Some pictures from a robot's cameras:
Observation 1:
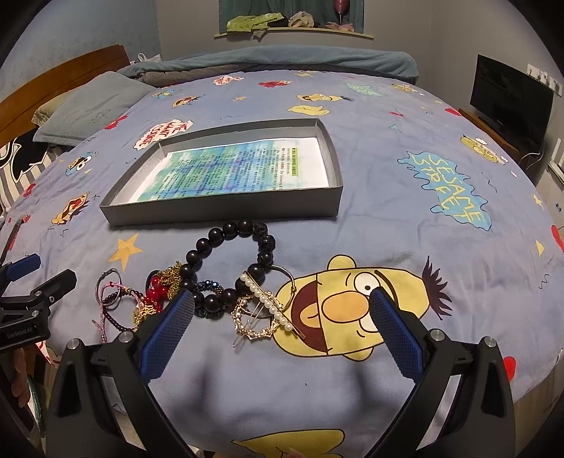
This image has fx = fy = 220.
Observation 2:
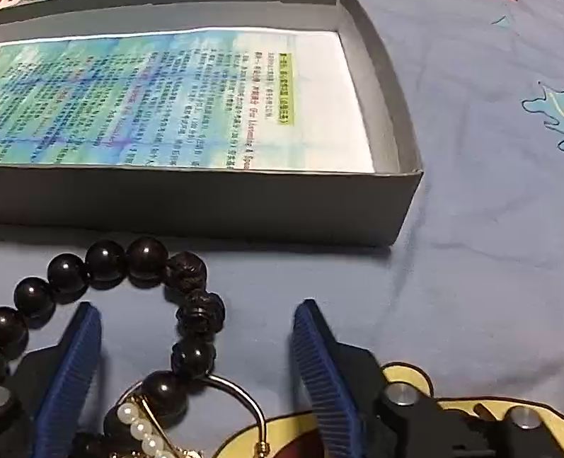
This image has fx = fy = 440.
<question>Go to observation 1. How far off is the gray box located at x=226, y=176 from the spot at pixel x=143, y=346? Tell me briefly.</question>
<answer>approx 0.246 m</answer>
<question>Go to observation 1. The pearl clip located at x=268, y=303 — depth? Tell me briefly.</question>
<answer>0.153 m.</answer>
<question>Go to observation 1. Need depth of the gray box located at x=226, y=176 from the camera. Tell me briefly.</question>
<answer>Roughly 0.276 m from the viewpoint.</answer>
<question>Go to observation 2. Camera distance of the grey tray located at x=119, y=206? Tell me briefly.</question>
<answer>Somewhere near 0.142 m.</answer>
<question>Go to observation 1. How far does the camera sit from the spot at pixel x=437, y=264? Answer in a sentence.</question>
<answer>It's roughly 0.163 m from the lens.</answer>
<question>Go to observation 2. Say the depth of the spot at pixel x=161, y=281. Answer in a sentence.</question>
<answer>I'd say 0.144 m.</answer>
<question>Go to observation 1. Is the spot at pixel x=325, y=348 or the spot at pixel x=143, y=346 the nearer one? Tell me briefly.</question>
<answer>Should be the spot at pixel x=143, y=346.</answer>
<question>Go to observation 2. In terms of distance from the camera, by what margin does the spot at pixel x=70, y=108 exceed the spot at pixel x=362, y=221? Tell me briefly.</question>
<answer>Around 0.066 m, I think.</answer>
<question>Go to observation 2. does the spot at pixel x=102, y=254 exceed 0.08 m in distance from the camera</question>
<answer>yes</answer>
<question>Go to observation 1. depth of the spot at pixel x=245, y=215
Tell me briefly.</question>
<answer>0.208 m.</answer>
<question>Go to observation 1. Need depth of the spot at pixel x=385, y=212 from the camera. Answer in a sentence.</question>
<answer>It's 0.208 m away.</answer>
